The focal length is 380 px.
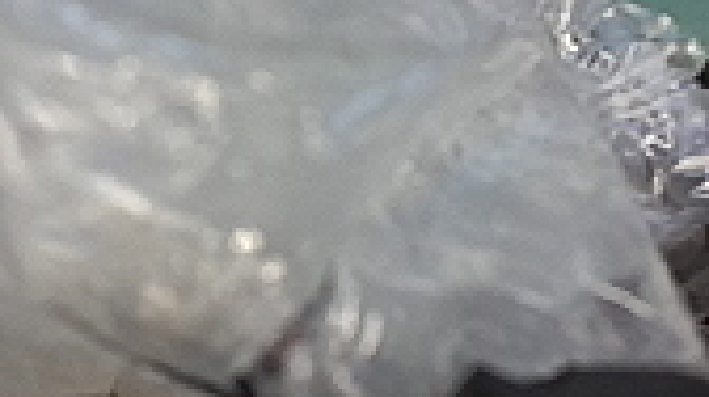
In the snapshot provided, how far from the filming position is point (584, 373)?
64mm

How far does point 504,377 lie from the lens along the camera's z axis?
0.222 ft

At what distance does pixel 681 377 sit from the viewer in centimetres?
6.2
